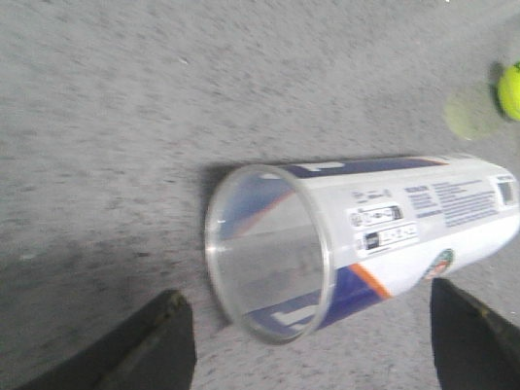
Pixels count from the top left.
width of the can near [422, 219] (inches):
2.6
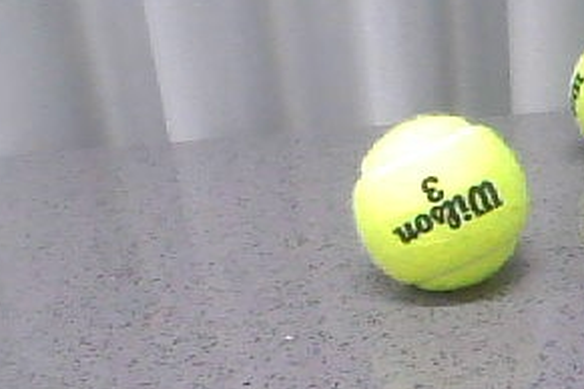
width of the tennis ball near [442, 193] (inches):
2.5
